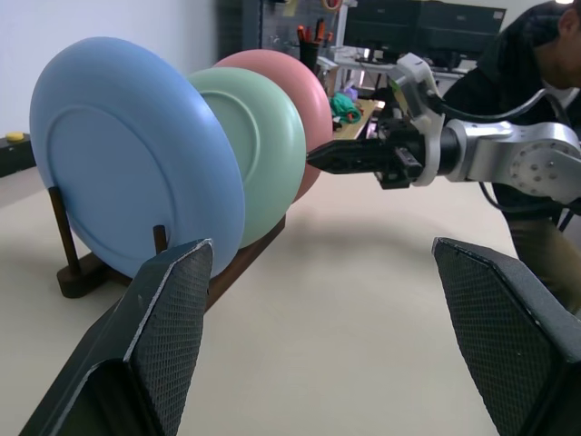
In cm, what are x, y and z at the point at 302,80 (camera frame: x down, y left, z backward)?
(-13.4, -0.9, -34.2)

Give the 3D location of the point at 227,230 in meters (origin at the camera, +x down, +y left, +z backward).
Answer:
(0.006, 0.041, -0.226)

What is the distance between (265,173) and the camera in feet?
0.88

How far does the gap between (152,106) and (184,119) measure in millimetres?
19

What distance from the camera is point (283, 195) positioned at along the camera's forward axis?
28.4cm

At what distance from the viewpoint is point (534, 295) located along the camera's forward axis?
0.222 feet

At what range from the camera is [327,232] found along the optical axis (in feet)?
1.31

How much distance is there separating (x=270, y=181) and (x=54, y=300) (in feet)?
0.64

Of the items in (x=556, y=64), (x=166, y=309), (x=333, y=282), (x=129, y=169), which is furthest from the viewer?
(x=556, y=64)

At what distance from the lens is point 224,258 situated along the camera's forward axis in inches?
9.40

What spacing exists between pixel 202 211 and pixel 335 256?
181 millimetres

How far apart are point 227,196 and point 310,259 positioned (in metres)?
0.16

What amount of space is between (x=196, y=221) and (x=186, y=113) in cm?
6.3

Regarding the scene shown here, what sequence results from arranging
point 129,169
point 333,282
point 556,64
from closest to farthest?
1. point 129,169
2. point 333,282
3. point 556,64

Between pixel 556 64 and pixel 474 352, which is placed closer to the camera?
pixel 474 352

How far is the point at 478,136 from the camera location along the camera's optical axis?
332 mm

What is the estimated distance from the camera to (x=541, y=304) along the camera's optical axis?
0.07 metres

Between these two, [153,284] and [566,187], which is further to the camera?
[566,187]

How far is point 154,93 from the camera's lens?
19.7 centimetres

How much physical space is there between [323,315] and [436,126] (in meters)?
0.19

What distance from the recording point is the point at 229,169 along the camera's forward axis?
0.22 meters

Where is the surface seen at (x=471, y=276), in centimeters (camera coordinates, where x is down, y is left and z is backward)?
(1.3, -4.0, -8.2)

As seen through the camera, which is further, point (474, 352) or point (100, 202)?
point (100, 202)
